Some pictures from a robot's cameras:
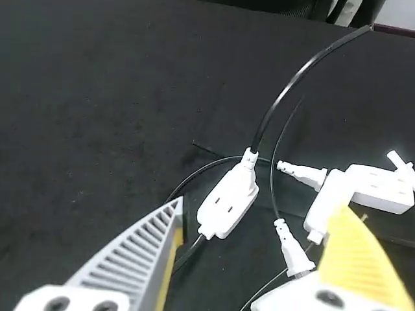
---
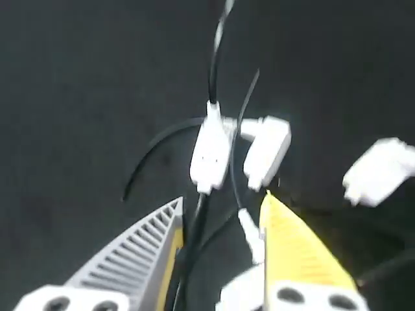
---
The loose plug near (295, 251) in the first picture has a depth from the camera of 8 inches.
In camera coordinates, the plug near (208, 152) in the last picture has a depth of 10 inches.
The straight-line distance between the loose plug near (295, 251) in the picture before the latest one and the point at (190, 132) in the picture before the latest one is 6 inches.
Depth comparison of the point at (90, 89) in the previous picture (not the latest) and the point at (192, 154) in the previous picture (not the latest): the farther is the point at (90, 89) in the previous picture (not the latest).
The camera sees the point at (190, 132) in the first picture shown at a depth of 11 inches.
